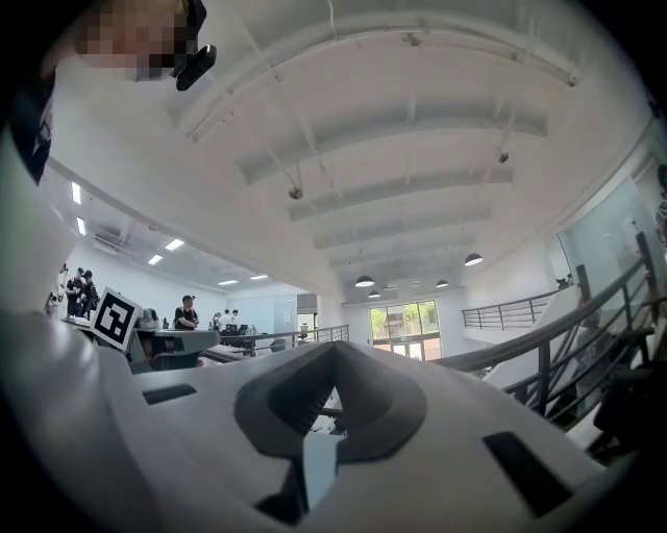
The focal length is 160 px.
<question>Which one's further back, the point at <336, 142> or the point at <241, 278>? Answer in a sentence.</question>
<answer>The point at <241, 278> sits farther back.</answer>
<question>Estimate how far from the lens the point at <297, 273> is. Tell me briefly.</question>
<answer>Close to 3.84 m.</answer>
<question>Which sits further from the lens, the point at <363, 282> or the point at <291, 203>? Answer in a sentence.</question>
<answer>The point at <363, 282> is the farther one.</answer>
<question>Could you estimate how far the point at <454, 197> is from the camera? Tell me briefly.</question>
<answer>About 3.14 m.</answer>
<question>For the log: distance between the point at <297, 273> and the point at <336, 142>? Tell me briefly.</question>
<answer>Close to 2.92 m.</answer>
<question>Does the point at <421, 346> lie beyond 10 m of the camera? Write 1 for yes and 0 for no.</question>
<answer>0</answer>
